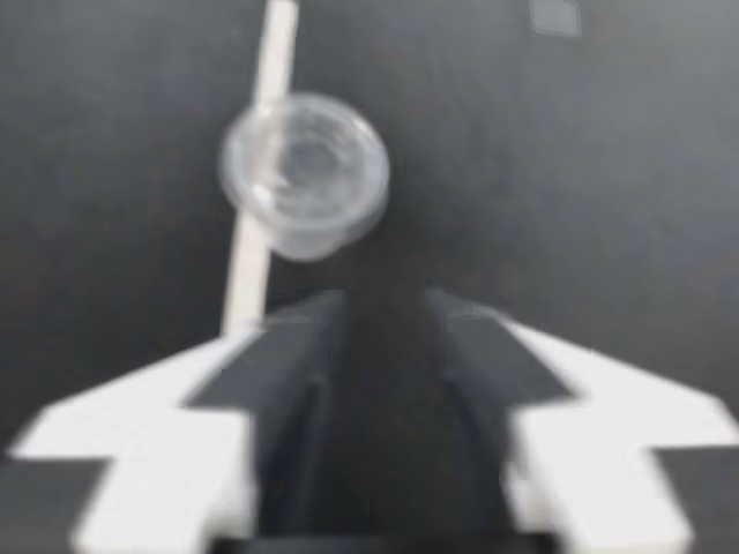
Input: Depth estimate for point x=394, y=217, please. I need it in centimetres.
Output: 24.1 cm.
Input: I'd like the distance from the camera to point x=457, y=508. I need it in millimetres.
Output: 202 mm.
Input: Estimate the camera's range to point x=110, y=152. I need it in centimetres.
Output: 23.5 cm.
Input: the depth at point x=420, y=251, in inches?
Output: 9.3 in.
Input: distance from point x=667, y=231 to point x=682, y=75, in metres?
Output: 0.074 m.
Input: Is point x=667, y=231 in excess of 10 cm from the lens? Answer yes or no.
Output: Yes.
